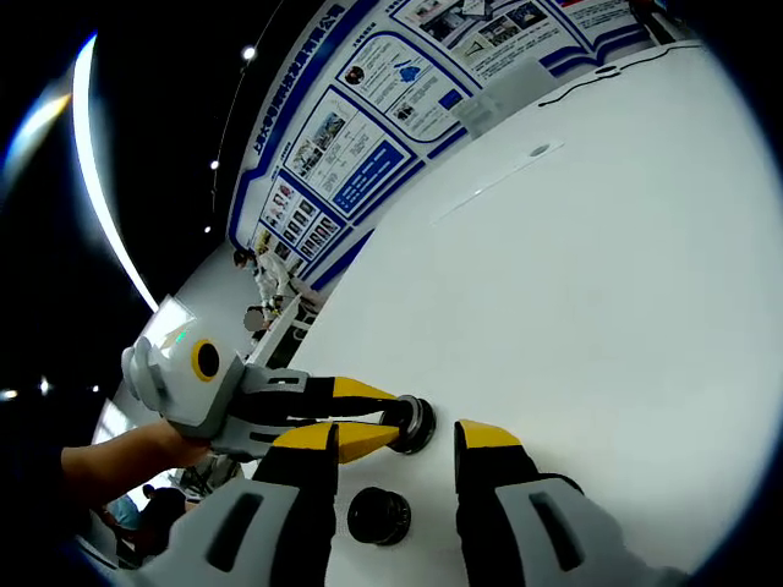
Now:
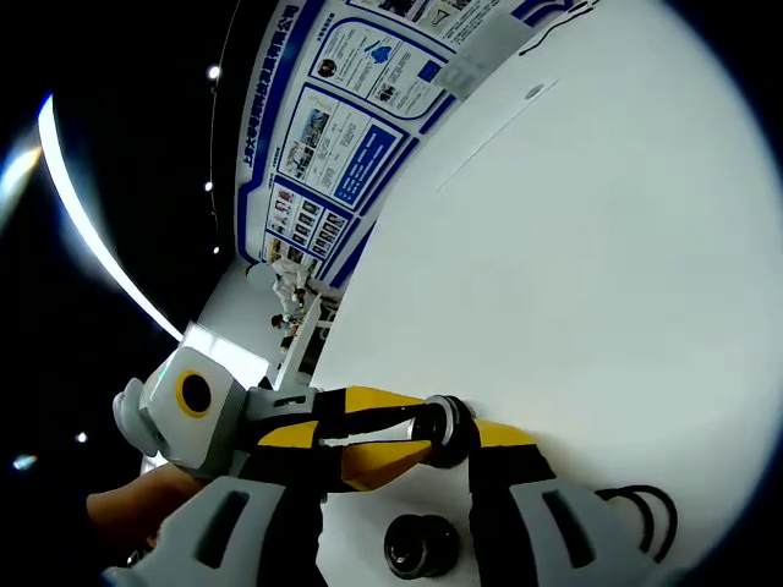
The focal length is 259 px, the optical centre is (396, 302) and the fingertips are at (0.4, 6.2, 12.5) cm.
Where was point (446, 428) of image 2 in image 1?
[411, 421]
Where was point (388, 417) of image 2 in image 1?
[366, 406]
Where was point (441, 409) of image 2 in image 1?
[409, 405]
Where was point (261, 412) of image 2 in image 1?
[255, 386]
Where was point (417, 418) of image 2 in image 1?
[388, 411]
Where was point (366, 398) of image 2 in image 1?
[350, 387]
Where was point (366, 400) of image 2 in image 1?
[350, 389]
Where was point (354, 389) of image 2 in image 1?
[341, 379]
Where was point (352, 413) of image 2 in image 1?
[338, 398]
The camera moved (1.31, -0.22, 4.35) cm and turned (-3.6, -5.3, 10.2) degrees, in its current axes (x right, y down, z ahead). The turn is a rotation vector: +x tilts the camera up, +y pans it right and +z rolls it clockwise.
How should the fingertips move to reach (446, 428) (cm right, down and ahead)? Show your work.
In image 1: (411, 421)
Lens distortion: too large to triangulate
Depth ≈ 12.3 cm
Right of the camera ≈ 2.6 cm
Down from the camera ≈ 6.6 cm
Offset = (right, down, depth) - fingertips = (2.6, 6.6, 12.3) - (0.4, 6.2, 12.5) = (2.2, 0.4, -0.2) cm
Would closing now pinch that exact spot? maybe
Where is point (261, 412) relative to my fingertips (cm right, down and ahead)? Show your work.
In image 1: (255, 386)
Lens distortion: too large to triangulate
Depth ≈ 14.6 cm
Right of the camera ≈ -9.1 cm
Down from the camera ≈ 7.4 cm
Offset = (right, down, depth) - fingertips = (-9.1, 7.4, 14.6) - (0.4, 6.2, 12.5) = (-9.5, 1.2, 2.1) cm
Would closing now pinch that exact spot? no
